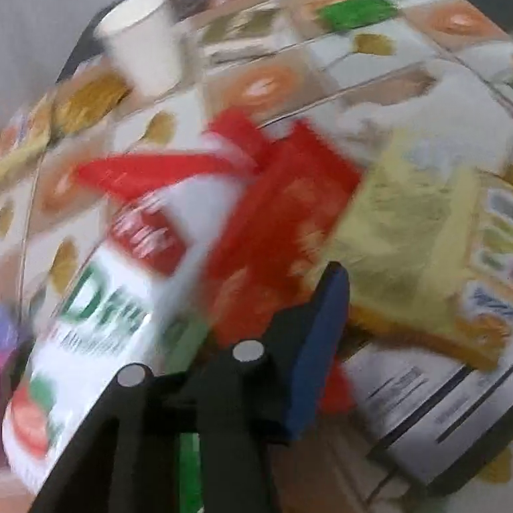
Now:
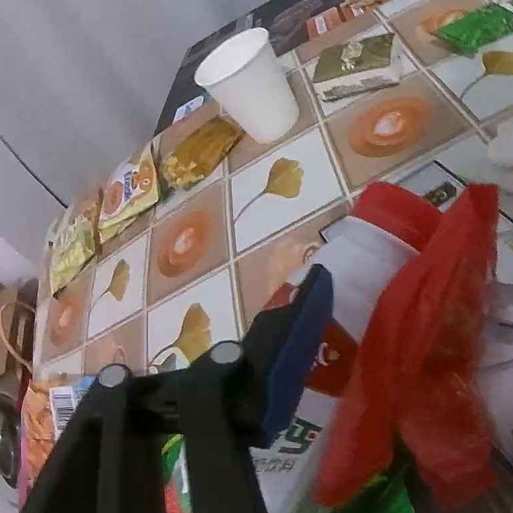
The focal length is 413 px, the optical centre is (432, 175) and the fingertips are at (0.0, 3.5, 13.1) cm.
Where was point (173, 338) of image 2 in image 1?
[45, 269]
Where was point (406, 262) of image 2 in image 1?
[242, 191]
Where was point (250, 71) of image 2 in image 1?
[147, 28]
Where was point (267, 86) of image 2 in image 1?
[158, 45]
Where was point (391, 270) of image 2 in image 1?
[230, 198]
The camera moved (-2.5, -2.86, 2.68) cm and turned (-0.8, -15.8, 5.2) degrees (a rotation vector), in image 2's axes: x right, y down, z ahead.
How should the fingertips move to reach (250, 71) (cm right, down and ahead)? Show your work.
Match in image 1: (147, 28)
Lens distortion: too large to triangulate
Depth by eye ≈ 29.1 cm
Right of the camera ≈ -14.1 cm
Down from the camera ≈ -8.0 cm
From the fingertips = (right, down, depth) - fingertips = (-14.1, -8.0, 29.1) - (0.0, 3.5, 13.1) = (-14.1, -11.5, 16.0) cm
If I closed now, would that point be between the fingertips? no
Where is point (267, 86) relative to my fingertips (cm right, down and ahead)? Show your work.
Match in image 1: (158, 45)
Lens distortion: too large to triangulate
Depth by eye ≈ 31.1 cm
Right of the camera ≈ -13.4 cm
Down from the camera ≈ -7.2 cm
From the fingertips = (right, down, depth) - fingertips = (-13.4, -7.2, 31.1) - (0.0, 3.5, 13.1) = (-13.4, -10.7, 18.0) cm
If I closed now, would that point be between the fingertips? no
